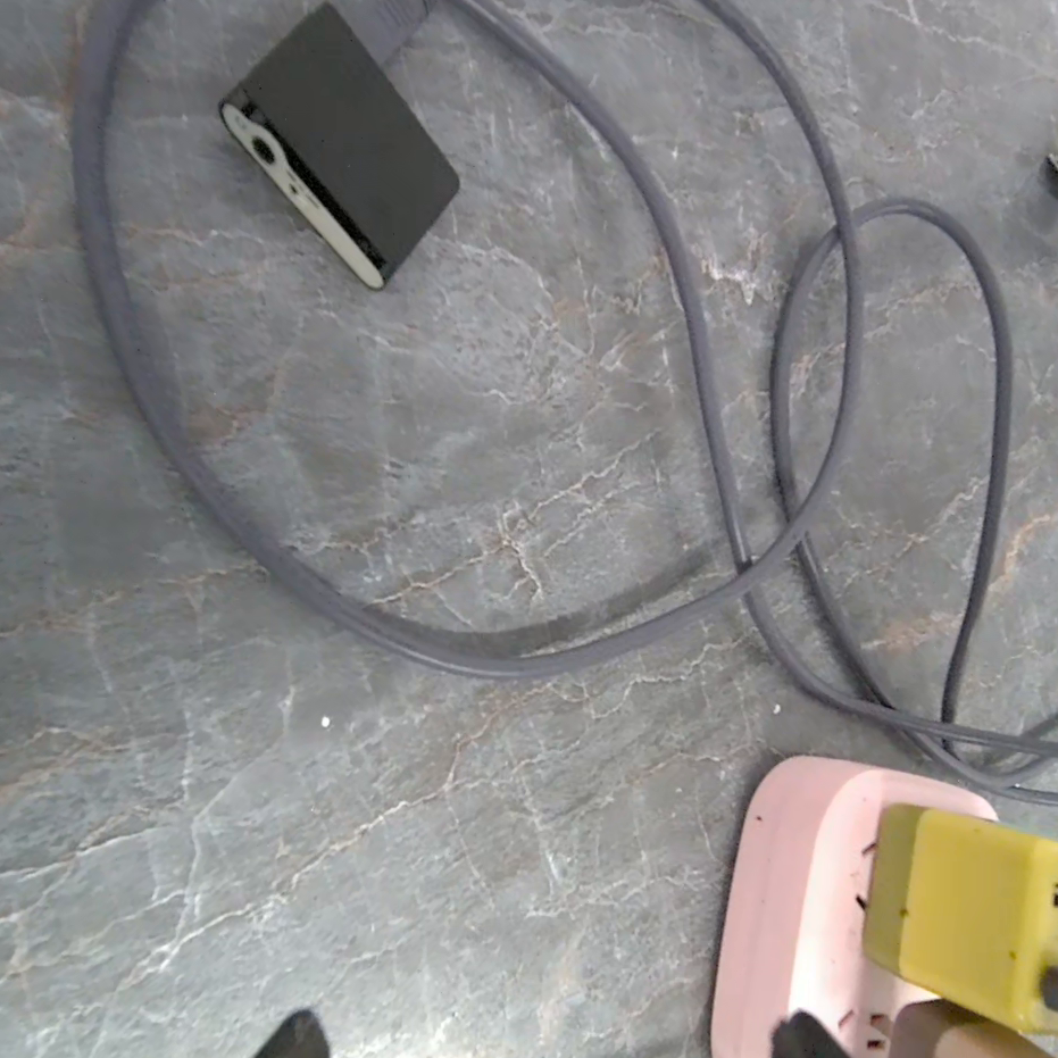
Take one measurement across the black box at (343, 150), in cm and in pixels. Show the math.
True size ≈ 3.0 cm
Edges: (290, 198), (403, 99)
Size in the image = sqrt((403 - 290)^2 + (198 - 99)^2) = 150 px
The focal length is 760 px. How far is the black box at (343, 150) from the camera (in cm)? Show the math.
Distance = focal length * true size / size in the image = 760 * 3.0 / 150 = 15.2 cm
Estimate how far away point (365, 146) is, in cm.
15.2
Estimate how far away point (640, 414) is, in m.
0.21
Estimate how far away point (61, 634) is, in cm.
13.6
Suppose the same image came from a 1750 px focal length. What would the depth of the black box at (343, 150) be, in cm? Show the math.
Distance = focal length * true size / size in the image = 1750 * 3.0 / 150 = 35.0 cm
